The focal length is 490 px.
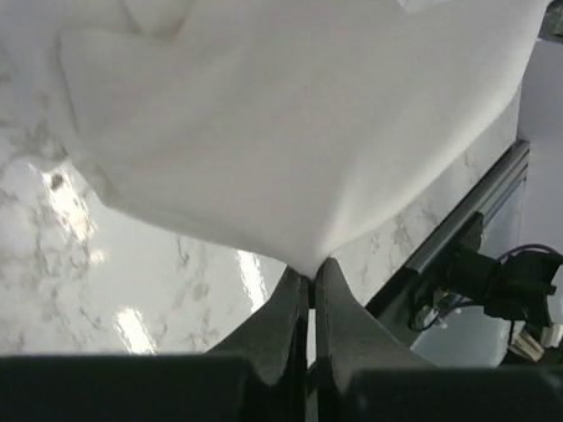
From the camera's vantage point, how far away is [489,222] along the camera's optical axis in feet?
2.463

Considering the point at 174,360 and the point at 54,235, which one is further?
the point at 54,235

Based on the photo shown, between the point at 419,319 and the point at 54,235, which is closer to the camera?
the point at 54,235

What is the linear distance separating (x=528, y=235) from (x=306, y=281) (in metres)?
0.905

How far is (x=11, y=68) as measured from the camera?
21.2 centimetres

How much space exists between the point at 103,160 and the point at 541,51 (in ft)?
2.298

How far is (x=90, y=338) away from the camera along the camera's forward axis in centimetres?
28.0

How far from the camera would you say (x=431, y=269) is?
60.8cm

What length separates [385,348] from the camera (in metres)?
0.081

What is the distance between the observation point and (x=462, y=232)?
656 millimetres

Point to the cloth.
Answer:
(285,118)

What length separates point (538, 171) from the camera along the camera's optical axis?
82.4 cm

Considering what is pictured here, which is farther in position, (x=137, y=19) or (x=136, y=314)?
(x=136, y=314)

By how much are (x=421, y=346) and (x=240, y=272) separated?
425 millimetres

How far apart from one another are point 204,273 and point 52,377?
0.982 feet

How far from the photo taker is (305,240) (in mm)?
142

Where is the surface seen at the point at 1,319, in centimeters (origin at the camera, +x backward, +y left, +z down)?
(-24.1, 13.3, 5.2)

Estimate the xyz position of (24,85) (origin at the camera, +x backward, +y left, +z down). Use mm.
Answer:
(-217, 111, -55)
